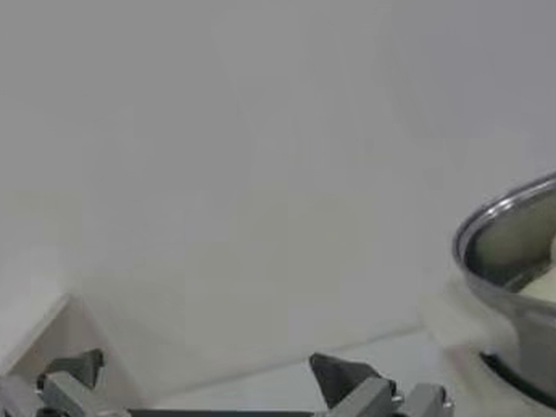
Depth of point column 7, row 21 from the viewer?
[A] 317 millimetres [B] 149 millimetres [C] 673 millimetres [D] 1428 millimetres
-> C
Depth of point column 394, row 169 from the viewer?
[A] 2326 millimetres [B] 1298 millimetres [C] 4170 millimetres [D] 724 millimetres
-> D
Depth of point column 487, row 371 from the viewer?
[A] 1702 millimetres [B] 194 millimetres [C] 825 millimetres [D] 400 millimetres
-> D
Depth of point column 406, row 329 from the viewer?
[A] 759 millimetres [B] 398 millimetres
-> A
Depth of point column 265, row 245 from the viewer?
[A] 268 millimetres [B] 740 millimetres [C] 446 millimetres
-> B
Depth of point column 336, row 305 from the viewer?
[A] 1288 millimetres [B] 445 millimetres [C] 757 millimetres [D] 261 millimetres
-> C
